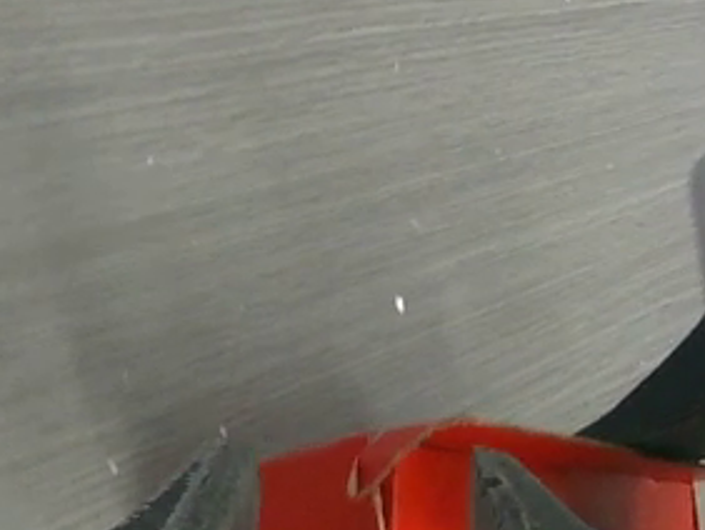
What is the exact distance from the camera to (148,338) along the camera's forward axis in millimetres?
267

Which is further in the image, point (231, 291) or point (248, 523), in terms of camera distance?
point (231, 291)

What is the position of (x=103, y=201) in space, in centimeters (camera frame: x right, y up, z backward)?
(-6.6, 1.7, -26.7)

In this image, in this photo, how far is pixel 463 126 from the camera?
364 mm

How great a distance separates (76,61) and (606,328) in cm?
23.0

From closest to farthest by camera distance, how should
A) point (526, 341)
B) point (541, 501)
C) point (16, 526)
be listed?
point (541, 501), point (16, 526), point (526, 341)

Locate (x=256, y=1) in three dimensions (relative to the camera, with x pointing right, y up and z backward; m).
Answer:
(-0.030, 0.081, -0.314)

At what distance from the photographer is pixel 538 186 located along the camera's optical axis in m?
0.385

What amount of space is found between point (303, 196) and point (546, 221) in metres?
0.117

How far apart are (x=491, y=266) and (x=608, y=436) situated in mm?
135

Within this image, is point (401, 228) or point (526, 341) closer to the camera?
point (401, 228)

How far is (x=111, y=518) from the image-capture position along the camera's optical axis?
0.249 m

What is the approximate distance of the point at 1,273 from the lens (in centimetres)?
24.6

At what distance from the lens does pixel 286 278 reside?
0.300m

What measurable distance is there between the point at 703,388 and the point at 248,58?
0.570 ft

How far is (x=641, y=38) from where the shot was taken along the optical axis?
450 millimetres

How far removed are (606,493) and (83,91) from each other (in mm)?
173

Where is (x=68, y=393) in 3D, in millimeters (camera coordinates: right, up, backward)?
(-72, -33, -250)

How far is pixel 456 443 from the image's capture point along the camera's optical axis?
204 mm

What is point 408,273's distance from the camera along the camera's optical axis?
1.092 feet

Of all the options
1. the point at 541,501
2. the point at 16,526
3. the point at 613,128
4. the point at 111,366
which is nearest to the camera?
the point at 541,501

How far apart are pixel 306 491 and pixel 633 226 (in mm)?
257

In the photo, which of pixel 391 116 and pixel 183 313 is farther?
pixel 391 116
